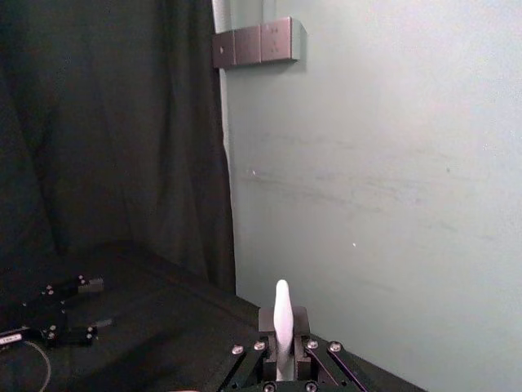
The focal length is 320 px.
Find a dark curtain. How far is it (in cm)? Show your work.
Position in the image: (107, 140)
Opposite edges: (29, 154), (222, 136)
Size in the image = √((222 - 29)² + (154 - 136)²) = 194 px
Actual size ≈ 49.1 cm
Distance = focal length × actual size / size in the image = 320 × 49.1 / 194 = 81.0 cm
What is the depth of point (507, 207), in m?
0.585
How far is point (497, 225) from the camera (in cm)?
60.2
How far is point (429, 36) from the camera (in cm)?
59.7
